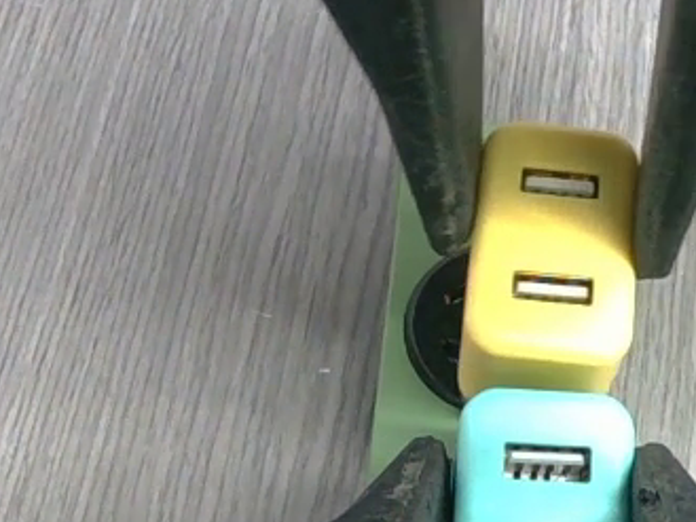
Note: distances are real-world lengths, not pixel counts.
| the spot at x=599, y=225–the spot at x=182, y=451 distance | 11.4 centimetres |
| relative depth the spot at x=60, y=430 wrt the spot at x=453, y=288 | 3.0 centimetres |
| farther target (the spot at x=273, y=499, the spot at x=599, y=225) | the spot at x=273, y=499 |
| depth at the spot at x=102, y=518 | 20.5 centimetres |
| the spot at x=381, y=174 distance from viewpoint | 23.3 centimetres |
